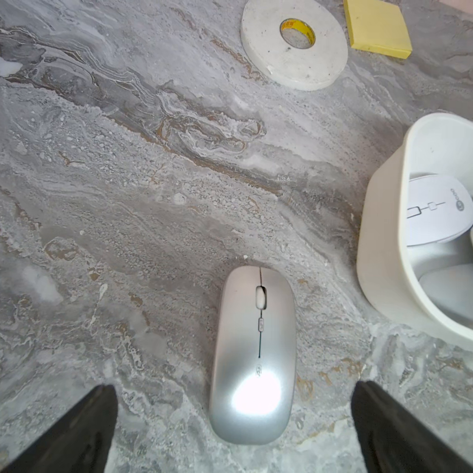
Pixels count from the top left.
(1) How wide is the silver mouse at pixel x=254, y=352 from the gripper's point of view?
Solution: To grasp the silver mouse at pixel x=254, y=352, the gripper must open about 5.4 centimeters.
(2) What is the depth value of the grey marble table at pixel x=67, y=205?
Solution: The camera sees the grey marble table at pixel x=67, y=205 at a depth of 19.9 centimeters.
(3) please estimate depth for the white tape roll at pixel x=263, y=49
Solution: From the lens, the white tape roll at pixel x=263, y=49 is about 27.0 centimeters away.
